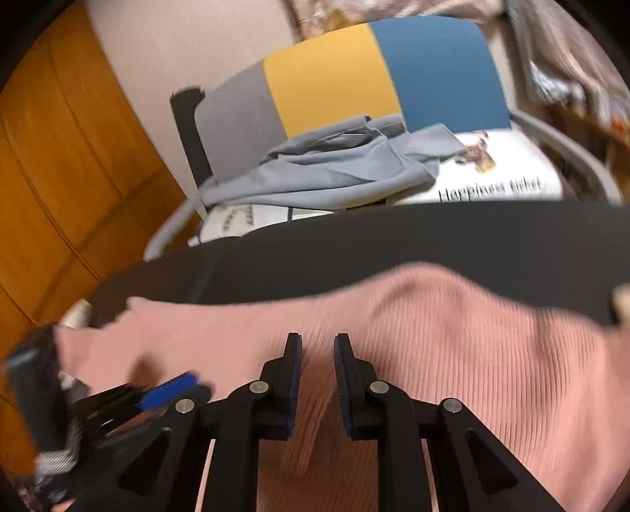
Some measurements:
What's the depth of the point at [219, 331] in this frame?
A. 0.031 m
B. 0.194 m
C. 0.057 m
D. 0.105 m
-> B
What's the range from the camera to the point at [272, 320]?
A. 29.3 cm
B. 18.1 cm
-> B
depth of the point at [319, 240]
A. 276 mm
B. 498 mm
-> A
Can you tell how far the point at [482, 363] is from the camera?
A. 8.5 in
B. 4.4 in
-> B
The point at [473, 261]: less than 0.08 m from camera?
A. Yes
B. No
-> B
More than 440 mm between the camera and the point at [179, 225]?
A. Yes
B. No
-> A
